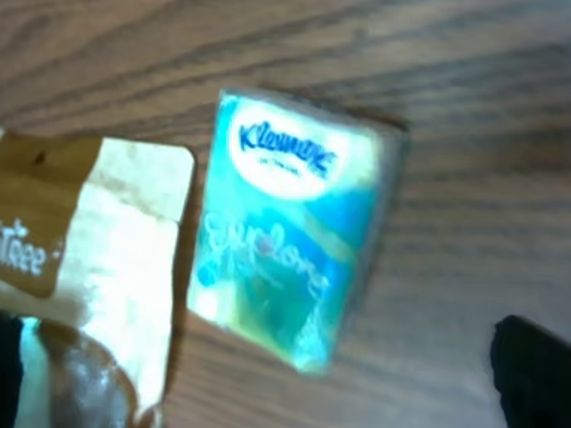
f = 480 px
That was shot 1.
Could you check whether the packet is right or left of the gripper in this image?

left

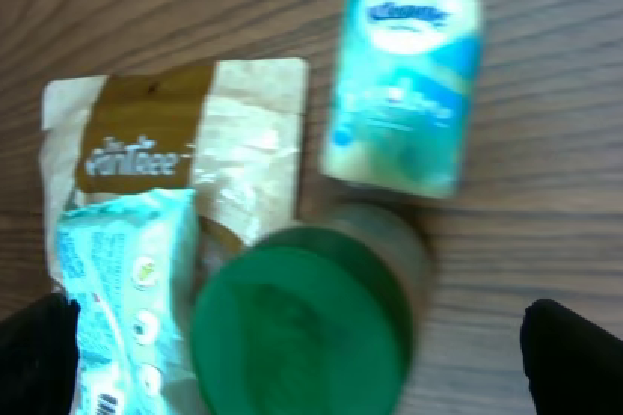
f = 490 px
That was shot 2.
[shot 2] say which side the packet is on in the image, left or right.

right

